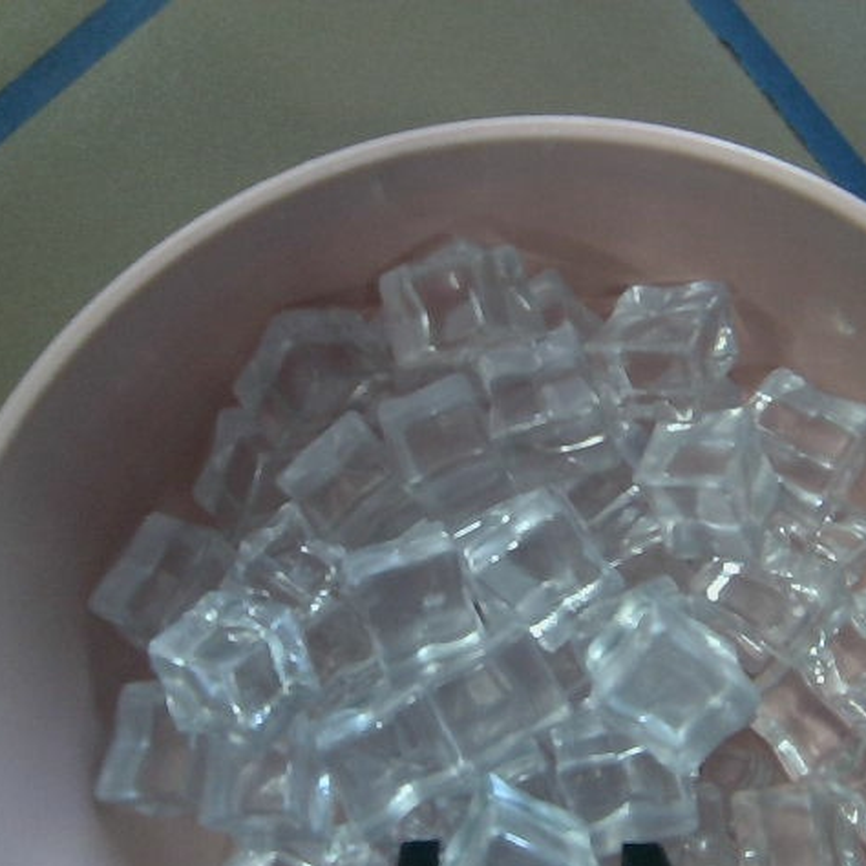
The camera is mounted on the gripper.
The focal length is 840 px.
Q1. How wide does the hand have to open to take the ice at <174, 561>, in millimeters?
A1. 18 millimeters

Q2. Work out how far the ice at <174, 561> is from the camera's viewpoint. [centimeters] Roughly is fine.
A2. 18 centimeters

